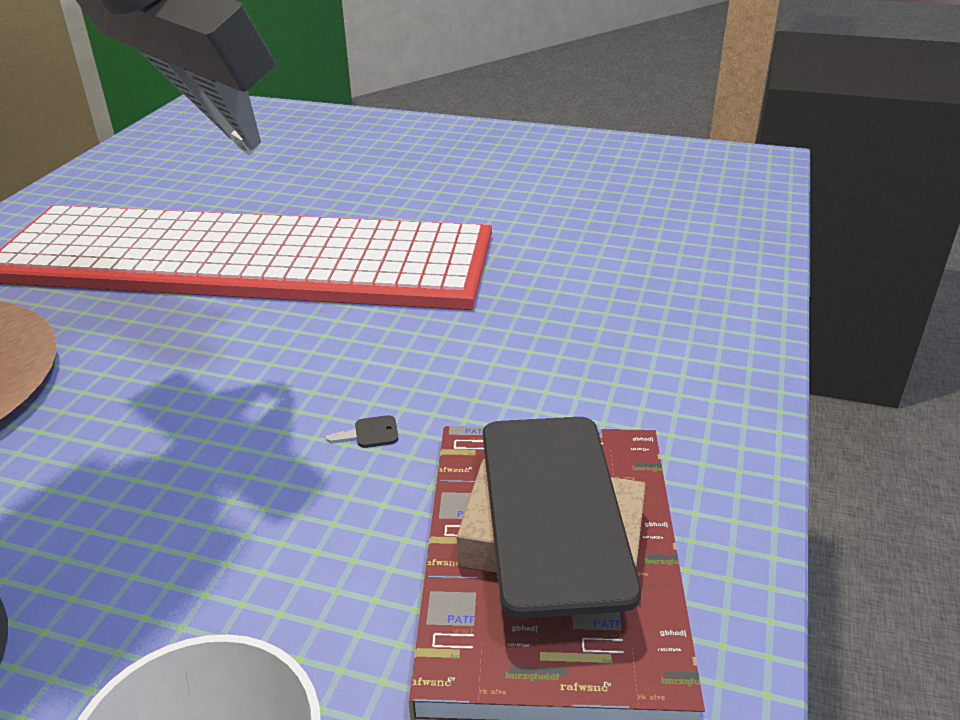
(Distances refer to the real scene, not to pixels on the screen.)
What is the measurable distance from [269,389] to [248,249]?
18.9 centimetres

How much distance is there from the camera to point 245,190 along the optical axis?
91.7cm

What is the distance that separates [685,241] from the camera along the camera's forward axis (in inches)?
31.97

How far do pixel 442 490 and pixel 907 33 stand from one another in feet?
12.39

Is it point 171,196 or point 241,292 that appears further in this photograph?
point 171,196

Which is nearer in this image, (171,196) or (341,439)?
(341,439)

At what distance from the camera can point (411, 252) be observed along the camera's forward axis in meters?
0.77

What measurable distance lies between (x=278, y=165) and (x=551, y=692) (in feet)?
2.34

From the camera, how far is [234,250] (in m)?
0.78

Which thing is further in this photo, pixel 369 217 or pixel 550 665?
pixel 369 217

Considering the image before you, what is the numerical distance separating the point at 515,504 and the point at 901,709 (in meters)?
0.91

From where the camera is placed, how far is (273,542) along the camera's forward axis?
517 mm

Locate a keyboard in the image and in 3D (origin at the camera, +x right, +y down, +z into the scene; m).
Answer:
[251,256], at (-0.198, -0.090, 0.766)

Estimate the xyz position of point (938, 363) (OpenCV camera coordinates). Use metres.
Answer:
(0.899, 0.007, 1.732)

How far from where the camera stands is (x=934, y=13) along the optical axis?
3.81 m

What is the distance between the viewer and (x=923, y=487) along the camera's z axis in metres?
1.45

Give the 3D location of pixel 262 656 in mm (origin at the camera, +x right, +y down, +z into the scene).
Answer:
(-83, 113, 337)

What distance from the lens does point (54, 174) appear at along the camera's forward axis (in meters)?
0.96
